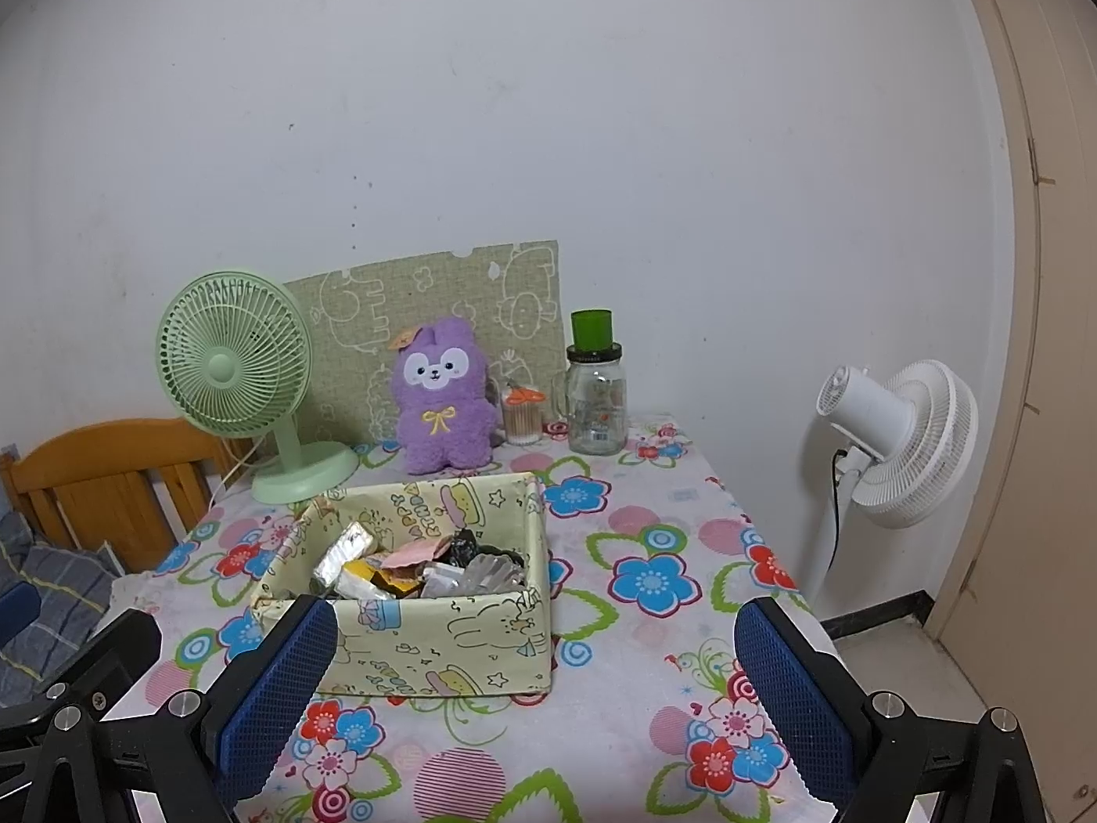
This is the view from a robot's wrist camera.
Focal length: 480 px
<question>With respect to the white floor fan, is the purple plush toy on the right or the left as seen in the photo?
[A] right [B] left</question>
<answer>[B] left</answer>
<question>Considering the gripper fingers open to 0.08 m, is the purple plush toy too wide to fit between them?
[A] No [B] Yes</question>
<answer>[B] Yes</answer>
